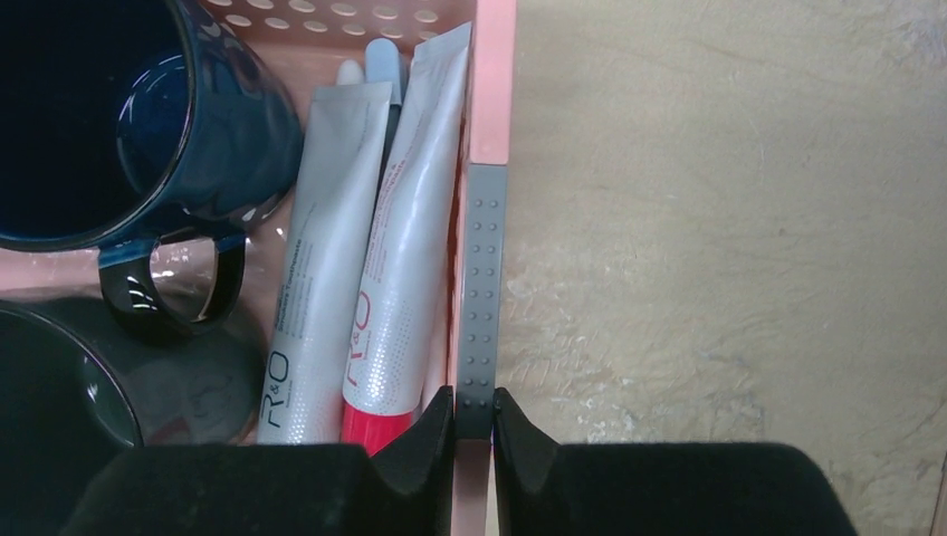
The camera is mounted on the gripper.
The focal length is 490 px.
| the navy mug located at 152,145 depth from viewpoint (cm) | 19.2 |
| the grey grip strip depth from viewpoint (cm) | 13.4 |
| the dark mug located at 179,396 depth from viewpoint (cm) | 14.7 |
